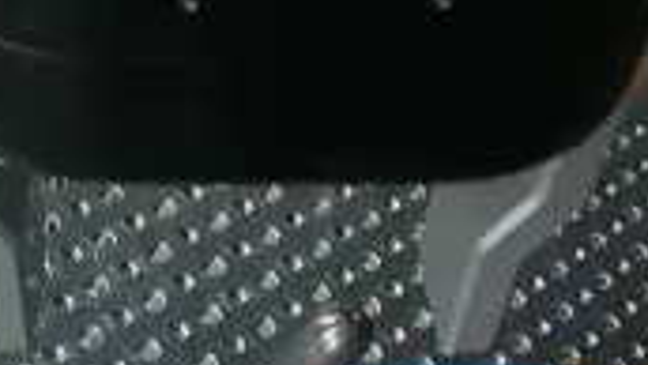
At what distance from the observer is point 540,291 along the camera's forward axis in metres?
0.458

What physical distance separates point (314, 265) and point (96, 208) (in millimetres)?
83

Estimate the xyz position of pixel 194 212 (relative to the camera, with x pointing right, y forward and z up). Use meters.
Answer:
(-0.046, 0.411, -0.011)

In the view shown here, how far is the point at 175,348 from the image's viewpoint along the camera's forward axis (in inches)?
14.72

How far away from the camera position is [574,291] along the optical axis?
0.465 m

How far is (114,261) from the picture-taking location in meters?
0.385

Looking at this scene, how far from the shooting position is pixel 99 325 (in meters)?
0.367

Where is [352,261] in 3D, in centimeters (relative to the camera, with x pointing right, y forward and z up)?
(1.0, 42.8, -2.9)

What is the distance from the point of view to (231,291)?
399 millimetres

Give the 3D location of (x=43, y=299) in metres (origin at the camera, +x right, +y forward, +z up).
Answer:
(-0.091, 0.364, -0.038)

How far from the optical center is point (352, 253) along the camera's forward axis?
43.1 cm

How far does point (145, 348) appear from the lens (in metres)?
0.370

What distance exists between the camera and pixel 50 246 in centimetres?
37.8
